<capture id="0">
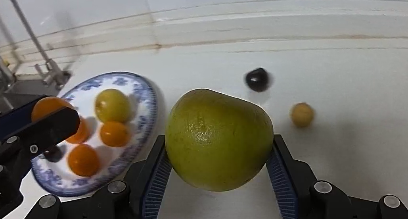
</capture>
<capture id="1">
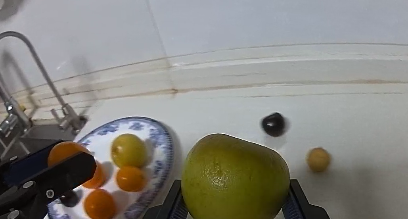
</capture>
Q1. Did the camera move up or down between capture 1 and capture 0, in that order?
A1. down

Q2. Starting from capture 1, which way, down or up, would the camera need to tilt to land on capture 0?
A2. down

